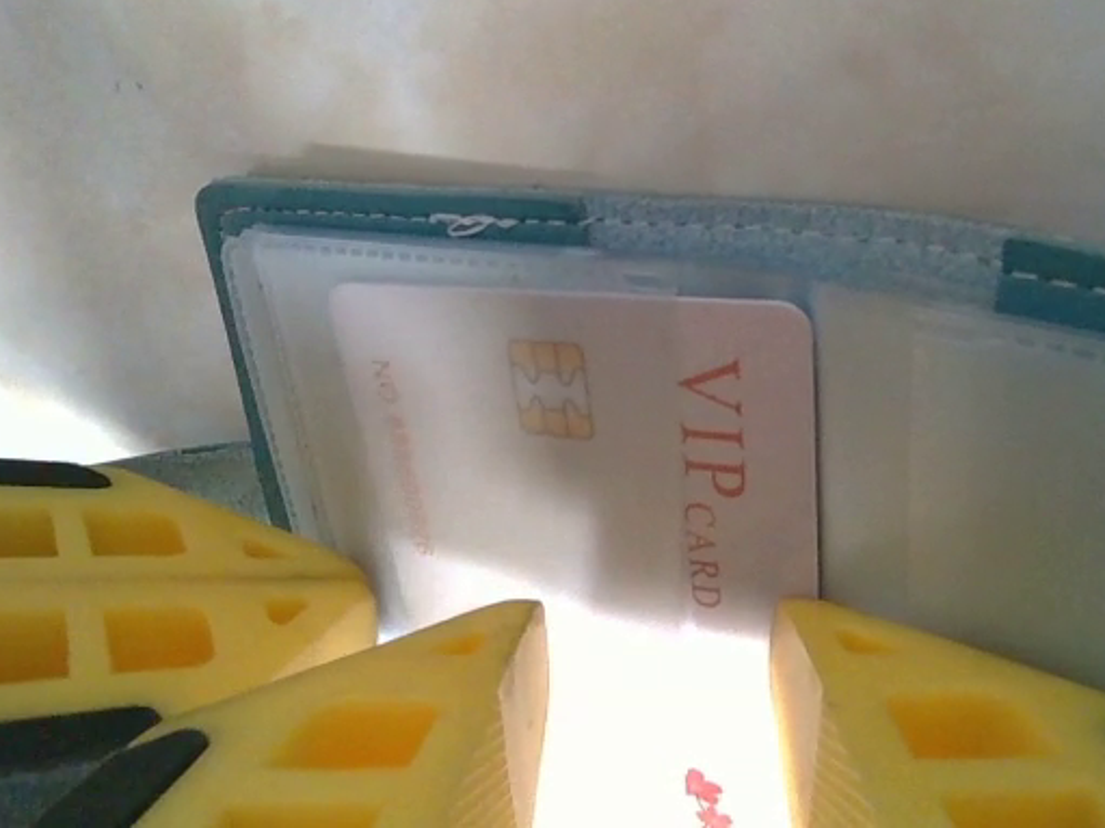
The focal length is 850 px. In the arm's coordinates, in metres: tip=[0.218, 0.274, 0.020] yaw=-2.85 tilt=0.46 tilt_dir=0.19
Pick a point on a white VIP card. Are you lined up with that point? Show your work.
White VIP card: pixel (597, 455)
Spot straight below the gripper: (683, 609)
Error right in the image: about -0.010 m
Error up in the image: about 0.019 m
Image right, in the arm's axes = (cos(yaw), sin(yaw)) = (cos(-2.85), sin(-2.85)) = (-0.958, -0.287)
Image up, in the arm's axes = (-sin(yaw), cos(yaw)) = (0.287, -0.958)
Move = error right * image right + error up * image up = -0.010 * (-0.958, -0.287) + 0.019 * (0.287, -0.958) = (0.015, -0.015) m
Target = tip + move = (0.218, 0.274) + (0.015, -0.015) = (0.233, 0.259) m
Length of the move = sqrt(0.015^2 + (-0.015)^2) = 0.021 m
Lined up (within 0.02 m)? 0.021 >= 0.02, so no
